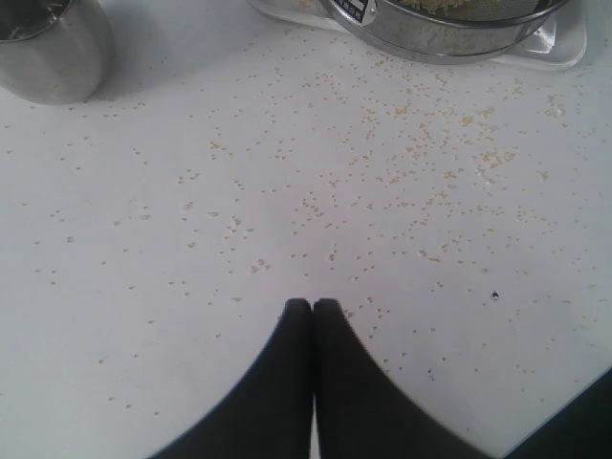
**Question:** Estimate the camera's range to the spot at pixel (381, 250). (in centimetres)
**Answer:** 30.0 centimetres

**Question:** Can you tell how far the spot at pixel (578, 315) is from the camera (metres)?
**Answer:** 0.300 metres

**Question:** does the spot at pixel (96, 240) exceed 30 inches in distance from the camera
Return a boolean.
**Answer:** false

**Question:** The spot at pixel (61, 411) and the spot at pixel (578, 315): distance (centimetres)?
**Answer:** 30.9 centimetres

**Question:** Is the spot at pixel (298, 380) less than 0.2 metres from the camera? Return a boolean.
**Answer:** true

